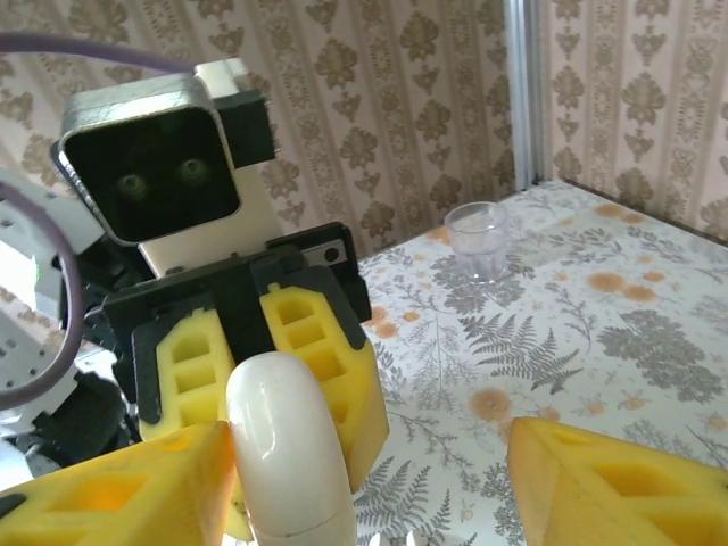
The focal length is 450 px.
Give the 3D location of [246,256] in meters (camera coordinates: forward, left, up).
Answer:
(0.168, 0.046, 0.006)

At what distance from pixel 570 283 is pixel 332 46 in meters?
0.481

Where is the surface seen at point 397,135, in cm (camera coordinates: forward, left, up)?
(75.9, -5.2, 23.4)

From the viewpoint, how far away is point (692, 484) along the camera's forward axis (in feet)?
0.208

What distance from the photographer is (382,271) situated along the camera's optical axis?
709mm

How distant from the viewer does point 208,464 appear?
0.080 meters

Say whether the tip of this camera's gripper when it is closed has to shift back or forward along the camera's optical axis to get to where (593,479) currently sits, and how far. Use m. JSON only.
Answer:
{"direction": "back", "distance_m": 0.028}

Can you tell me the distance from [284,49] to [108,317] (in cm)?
59.6

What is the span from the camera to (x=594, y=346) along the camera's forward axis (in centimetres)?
48.5

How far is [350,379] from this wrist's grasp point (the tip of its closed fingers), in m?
0.029

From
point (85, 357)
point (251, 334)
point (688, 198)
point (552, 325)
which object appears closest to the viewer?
point (251, 334)

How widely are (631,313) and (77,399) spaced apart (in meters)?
0.589

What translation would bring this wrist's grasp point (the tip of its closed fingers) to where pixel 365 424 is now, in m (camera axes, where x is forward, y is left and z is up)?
(0.021, 0.002, -0.004)

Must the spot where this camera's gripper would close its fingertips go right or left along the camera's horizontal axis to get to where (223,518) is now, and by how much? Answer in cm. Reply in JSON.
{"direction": "left", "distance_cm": 3.0}

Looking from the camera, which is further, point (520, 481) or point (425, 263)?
point (425, 263)

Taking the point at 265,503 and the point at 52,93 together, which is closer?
the point at 265,503

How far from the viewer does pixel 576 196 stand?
74.6 centimetres

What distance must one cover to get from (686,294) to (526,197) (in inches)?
12.95

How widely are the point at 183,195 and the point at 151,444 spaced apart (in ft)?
0.269

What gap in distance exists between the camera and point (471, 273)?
2.054 feet

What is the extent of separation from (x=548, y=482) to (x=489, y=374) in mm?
433

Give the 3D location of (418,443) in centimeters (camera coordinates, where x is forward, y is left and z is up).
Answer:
(44.3, -5.1, -17.0)

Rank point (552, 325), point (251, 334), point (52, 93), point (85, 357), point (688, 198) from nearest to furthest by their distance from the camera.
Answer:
point (251, 334) → point (552, 325) → point (52, 93) → point (688, 198) → point (85, 357)

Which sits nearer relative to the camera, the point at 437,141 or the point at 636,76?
the point at 636,76

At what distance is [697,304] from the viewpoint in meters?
0.495

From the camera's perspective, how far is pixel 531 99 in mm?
784

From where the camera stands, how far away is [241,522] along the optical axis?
0.341ft
